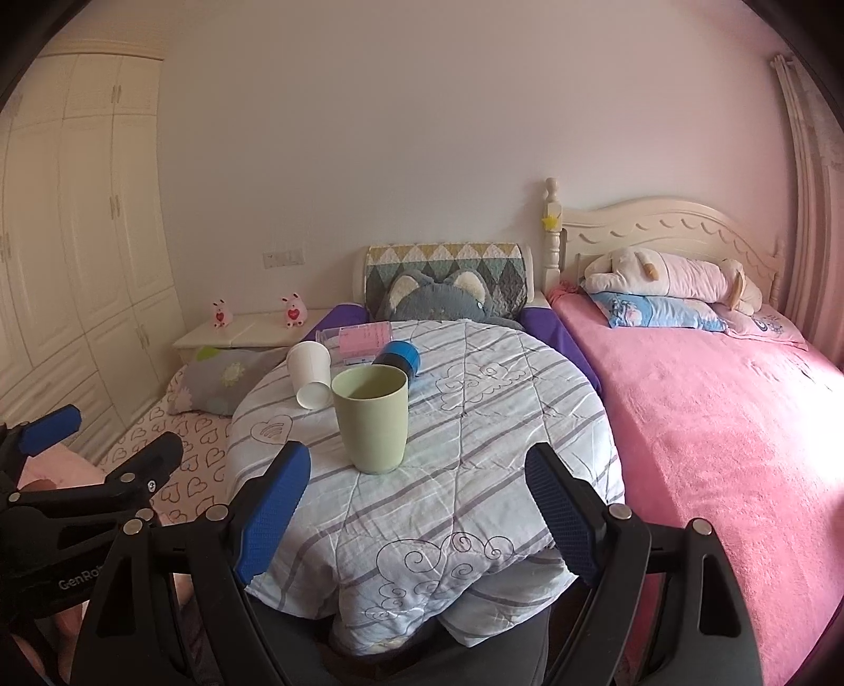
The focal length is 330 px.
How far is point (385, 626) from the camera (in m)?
0.264
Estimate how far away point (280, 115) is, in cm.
117.9
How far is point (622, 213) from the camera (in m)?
1.138
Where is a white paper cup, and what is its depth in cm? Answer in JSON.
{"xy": [309, 358], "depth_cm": 46.5}
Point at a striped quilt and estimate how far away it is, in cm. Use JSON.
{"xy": [447, 536], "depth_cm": 26.4}
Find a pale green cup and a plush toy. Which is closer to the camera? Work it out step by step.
Pale green cup: at (356, 401), depth ≈ 28.9 cm
Plush toy: at (628, 270), depth ≈ 105.7 cm
Compare the depths: 28.9 < 105.7
Answer: pale green cup
